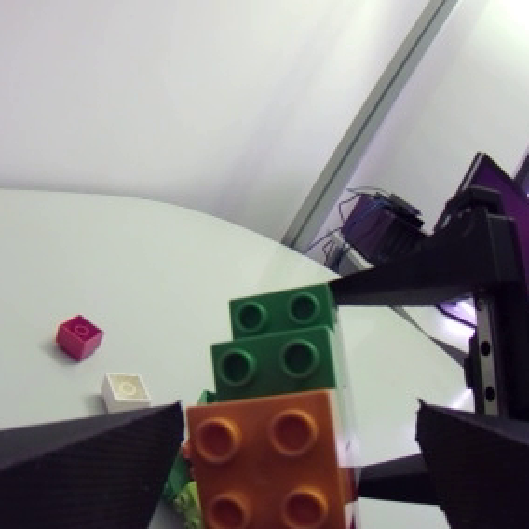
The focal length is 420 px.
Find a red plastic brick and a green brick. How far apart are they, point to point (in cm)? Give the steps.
Red plastic brick: at (79, 336), depth ≈ 34.1 cm
Green brick: at (298, 308), depth ≈ 12.4 cm
Difference across the image ≈ 19.6 cm
Depth difference = 34.1 - 12.4 = 21.7 cm
Straight-line distance = sqrt(difference across the image^2 + depth difference^2) = sqrt(19.6^2 + 21.7^2) = 29.2 cm
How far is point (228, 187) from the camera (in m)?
1.074
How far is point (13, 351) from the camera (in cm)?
29.8
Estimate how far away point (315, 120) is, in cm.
120.1
